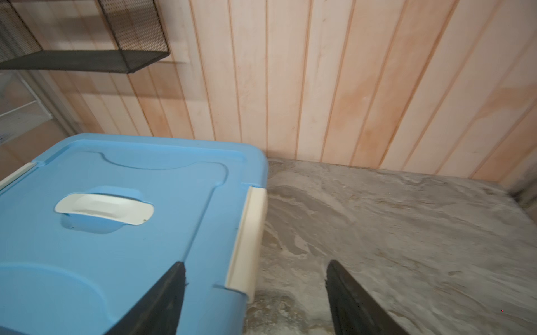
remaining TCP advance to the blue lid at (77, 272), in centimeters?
4.0

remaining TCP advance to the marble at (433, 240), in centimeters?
17.2

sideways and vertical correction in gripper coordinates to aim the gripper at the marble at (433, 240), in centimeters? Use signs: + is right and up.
31.7, -17.2

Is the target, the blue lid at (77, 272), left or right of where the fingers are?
left

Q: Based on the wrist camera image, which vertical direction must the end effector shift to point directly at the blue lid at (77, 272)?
down

